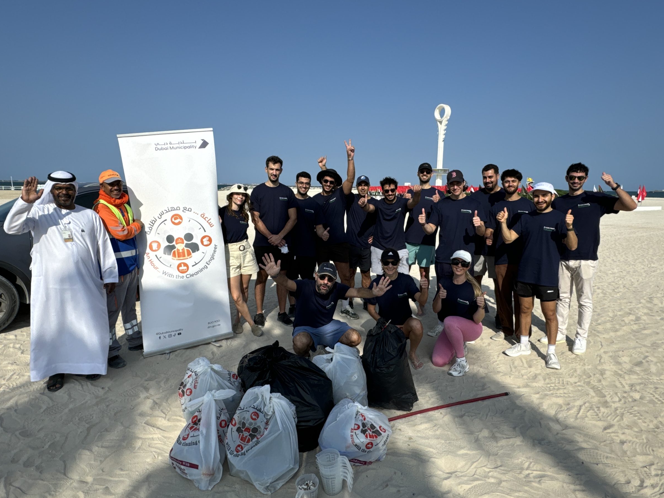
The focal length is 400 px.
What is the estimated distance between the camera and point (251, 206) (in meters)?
5.12

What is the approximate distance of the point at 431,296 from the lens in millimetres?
6930

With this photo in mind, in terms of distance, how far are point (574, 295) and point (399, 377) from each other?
5.54m

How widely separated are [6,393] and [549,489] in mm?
4527

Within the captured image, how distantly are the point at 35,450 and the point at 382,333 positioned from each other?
2.80 metres

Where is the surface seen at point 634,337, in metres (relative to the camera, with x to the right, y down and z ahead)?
(3.86, 1.14, 5.11)

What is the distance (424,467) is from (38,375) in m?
3.47

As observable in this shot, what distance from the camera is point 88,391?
146 inches

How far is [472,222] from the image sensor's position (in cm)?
507

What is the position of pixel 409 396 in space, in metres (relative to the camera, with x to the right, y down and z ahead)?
(0.66, 1.26, 3.42)

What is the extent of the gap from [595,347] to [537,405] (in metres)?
1.82

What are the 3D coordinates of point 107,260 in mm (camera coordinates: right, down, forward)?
(-2158, 107, 3843)

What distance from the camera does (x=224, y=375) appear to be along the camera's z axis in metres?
3.12

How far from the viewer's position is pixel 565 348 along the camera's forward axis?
4.79m

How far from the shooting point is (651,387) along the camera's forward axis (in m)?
3.91

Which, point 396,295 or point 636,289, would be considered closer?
point 396,295

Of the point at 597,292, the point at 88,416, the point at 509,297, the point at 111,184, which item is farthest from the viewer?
the point at 597,292

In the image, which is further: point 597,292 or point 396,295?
point 597,292

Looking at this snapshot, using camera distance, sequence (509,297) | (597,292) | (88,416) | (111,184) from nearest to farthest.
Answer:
1. (88,416)
2. (111,184)
3. (509,297)
4. (597,292)

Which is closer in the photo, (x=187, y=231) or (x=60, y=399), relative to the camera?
(x=60, y=399)

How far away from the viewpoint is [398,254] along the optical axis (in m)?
5.21

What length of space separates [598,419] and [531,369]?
93cm

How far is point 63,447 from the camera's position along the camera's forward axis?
9.74 feet
